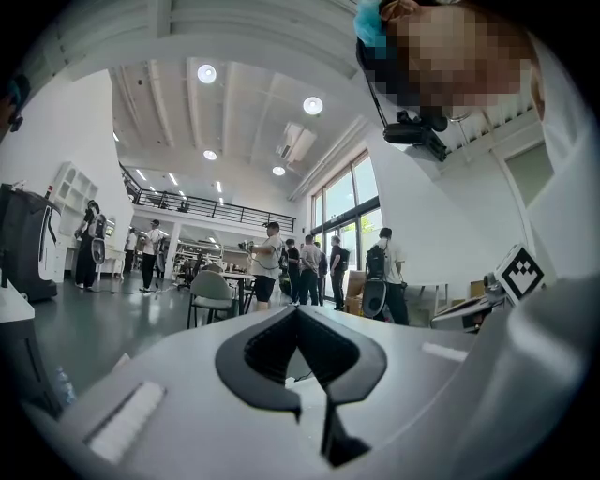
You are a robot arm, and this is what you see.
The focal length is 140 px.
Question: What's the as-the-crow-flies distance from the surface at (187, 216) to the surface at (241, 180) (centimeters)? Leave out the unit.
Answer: 319.9

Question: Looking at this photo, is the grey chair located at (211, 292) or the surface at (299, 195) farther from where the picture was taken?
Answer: surface at (299, 195)

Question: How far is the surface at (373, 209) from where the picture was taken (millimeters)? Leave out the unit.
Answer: 3459

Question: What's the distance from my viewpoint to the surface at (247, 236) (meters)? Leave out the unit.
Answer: 6.485

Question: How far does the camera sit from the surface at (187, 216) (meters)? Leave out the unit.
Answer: 5.239

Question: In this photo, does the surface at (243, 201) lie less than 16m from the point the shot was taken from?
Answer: yes

